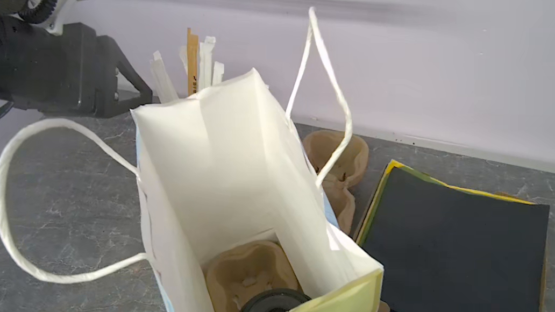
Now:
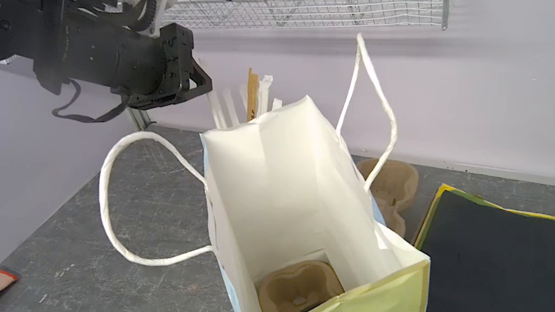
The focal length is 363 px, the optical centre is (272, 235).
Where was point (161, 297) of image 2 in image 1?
[100, 281]
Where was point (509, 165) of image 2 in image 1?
[453, 139]
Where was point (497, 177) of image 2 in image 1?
[442, 151]
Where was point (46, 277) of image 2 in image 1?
out of view
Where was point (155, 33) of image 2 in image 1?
moved
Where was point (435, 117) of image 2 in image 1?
[386, 87]
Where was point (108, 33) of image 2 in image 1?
moved
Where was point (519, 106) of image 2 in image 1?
[466, 81]
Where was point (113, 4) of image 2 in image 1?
moved
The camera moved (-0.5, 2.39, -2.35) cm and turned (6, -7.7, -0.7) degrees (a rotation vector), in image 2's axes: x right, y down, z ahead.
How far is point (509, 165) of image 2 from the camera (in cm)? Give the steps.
Same point in image 1: (453, 139)
Lens distortion: small, but non-square pixels can throw off triangulation
Depth by eye ≈ 62.3 cm
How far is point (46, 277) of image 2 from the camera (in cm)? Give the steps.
Same point in image 1: out of view, so can't triangulate
Depth by eye ≈ 65.3 cm
